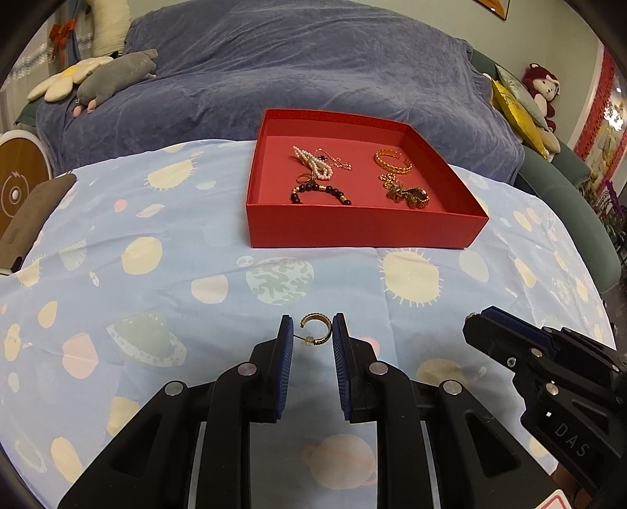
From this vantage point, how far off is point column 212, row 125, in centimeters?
about 63.0 cm

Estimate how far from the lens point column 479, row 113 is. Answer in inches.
about 32.0 in

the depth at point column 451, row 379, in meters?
about 0.155 m

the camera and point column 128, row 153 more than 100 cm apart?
nope

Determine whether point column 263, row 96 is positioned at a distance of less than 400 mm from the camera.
nope

